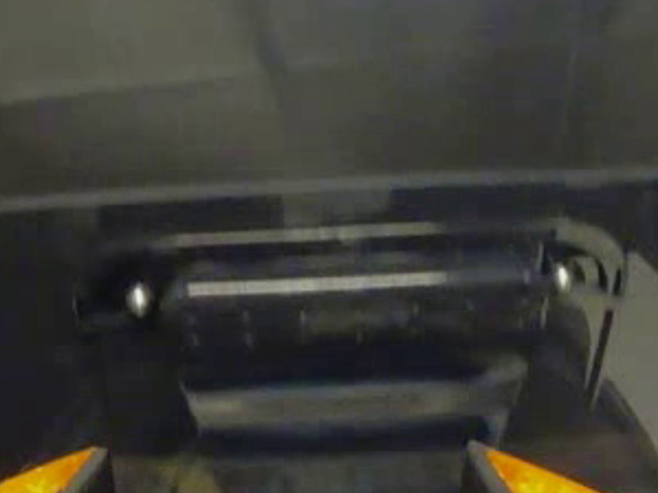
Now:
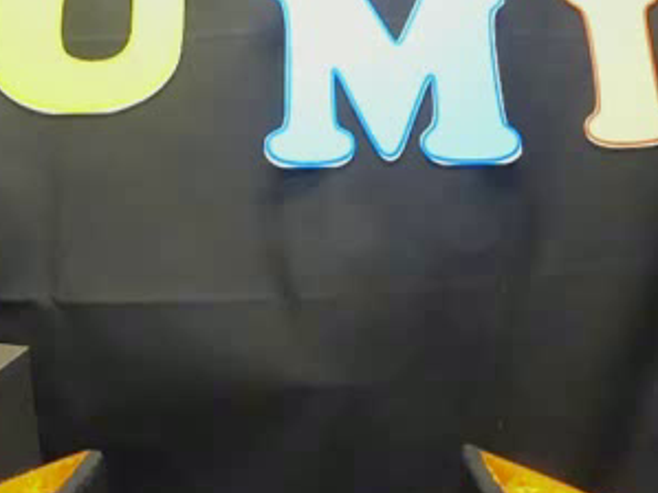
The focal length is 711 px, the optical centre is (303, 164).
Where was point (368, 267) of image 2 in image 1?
[388, 25]
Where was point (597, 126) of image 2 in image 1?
out of view
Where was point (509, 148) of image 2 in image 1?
out of view
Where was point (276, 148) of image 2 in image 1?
out of view
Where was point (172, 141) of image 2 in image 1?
out of view
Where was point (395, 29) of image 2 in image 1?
out of view
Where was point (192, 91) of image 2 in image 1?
out of view
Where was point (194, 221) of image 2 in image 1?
out of view
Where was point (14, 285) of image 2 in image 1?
out of view
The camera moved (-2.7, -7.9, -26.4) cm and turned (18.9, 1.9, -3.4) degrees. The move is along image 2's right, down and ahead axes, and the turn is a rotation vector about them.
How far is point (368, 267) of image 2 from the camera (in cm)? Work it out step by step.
Same point in image 1: (388, 25)
Lens distortion: too large to triangulate
Estimated depth: about 88.6 cm
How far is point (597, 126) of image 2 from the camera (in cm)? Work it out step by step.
Same point in image 1: out of view, so can't triangulate
Estimated depth: about 96.0 cm
